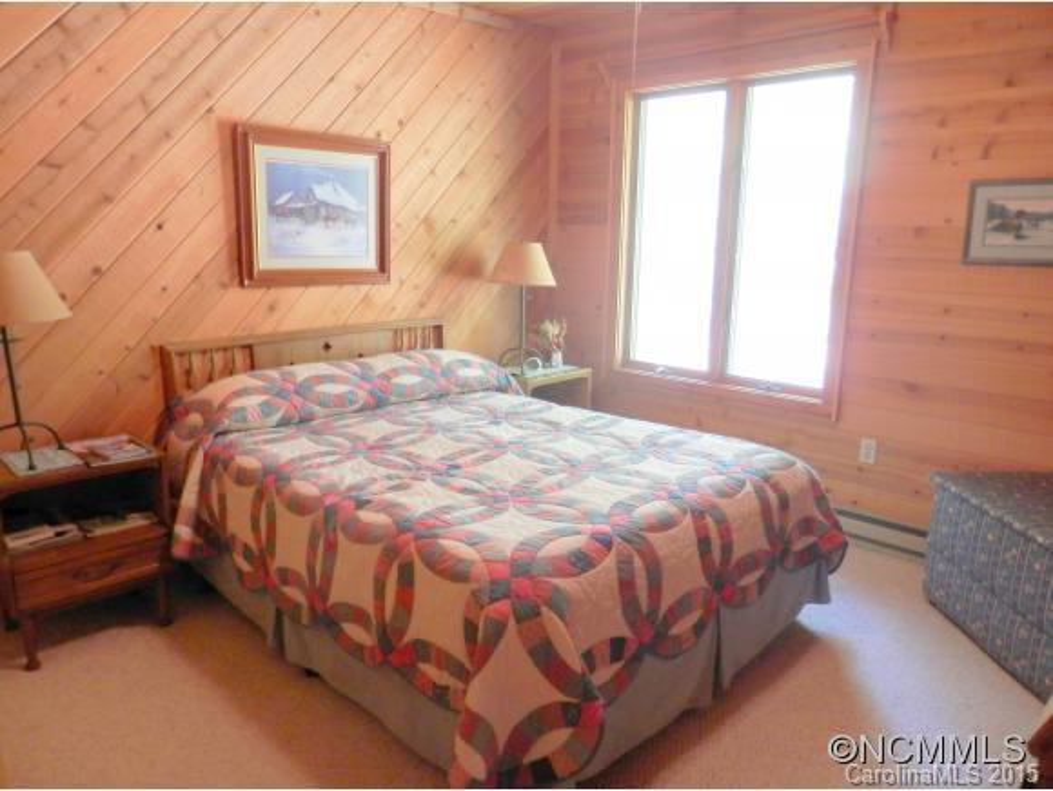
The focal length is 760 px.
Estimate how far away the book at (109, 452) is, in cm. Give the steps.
Opposite edges: (65, 445), (153, 452)
Actual size ≈ 31.0 cm
Size in pixels = √((153 − 65)² + (452 − 445)²) = 88 px
Distance from the camera = focal length × actual size ÷ size in pixels = 760 × 31.0 ÷ 88 = 267.7 cm
